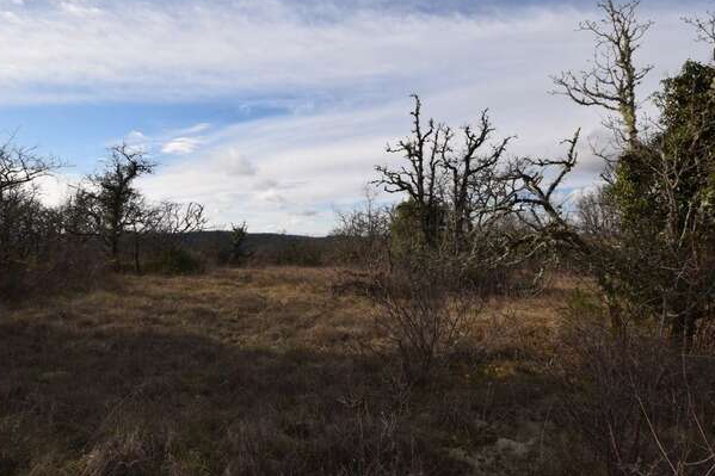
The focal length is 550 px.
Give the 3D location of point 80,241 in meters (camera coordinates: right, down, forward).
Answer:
(-11.73, 0.14, 23.56)

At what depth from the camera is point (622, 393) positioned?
377 centimetres

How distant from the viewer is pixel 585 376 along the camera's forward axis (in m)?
6.07

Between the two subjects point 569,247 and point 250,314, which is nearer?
point 569,247

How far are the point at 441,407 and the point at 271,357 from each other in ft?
11.3

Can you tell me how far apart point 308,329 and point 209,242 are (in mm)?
23245

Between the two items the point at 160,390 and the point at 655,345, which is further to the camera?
the point at 160,390

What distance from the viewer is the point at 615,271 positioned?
24.0ft

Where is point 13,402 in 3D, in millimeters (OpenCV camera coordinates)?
(-3698, 1772, 6048)

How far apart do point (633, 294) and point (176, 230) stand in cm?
3165

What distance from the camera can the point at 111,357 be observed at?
8.32 m

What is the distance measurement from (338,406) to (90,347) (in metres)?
5.13

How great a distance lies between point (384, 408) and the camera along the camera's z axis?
576 centimetres

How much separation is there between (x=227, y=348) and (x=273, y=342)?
0.81 metres

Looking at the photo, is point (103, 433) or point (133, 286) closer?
point (103, 433)

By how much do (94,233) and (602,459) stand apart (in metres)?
27.9

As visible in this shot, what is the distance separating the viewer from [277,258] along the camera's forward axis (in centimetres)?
3136

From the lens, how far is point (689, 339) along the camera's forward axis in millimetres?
6995

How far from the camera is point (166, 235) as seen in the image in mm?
32518

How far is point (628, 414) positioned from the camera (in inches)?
145

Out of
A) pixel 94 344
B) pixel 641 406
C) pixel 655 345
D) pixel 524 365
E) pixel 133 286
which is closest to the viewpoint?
pixel 641 406

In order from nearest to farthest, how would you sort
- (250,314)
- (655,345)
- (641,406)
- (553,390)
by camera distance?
(641,406) → (655,345) → (553,390) → (250,314)

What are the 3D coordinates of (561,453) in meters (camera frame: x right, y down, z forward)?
(1.68, 1.78, 4.51)
